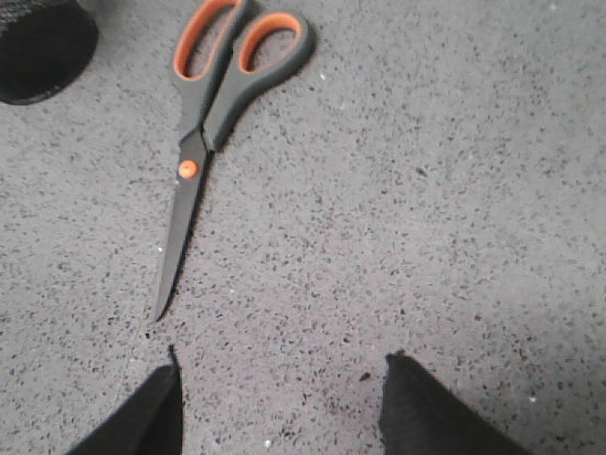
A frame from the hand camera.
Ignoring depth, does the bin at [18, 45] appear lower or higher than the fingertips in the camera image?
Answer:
The bin at [18, 45] is higher in the camera image.
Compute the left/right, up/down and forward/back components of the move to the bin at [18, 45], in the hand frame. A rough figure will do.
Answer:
The fingertips need to go 153 millimetres to the left, 73 millimetres up and 245 millimetres forward.
